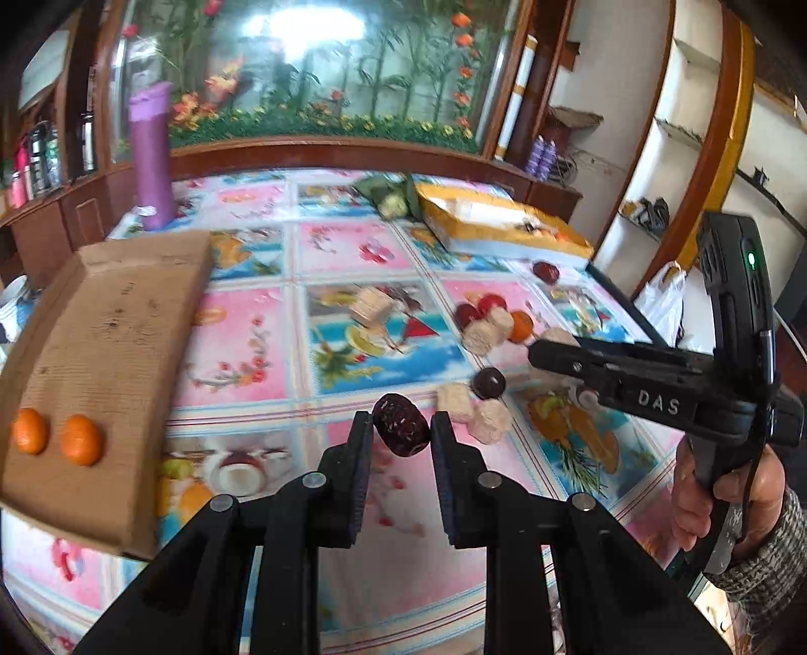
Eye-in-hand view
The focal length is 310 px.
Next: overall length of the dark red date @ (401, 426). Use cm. roughly 3.0 cm
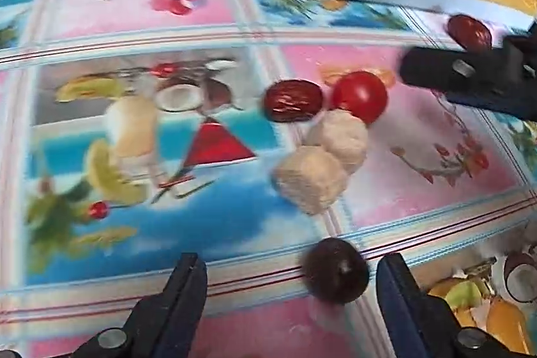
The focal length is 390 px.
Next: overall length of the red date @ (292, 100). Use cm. roughly 3.2 cm
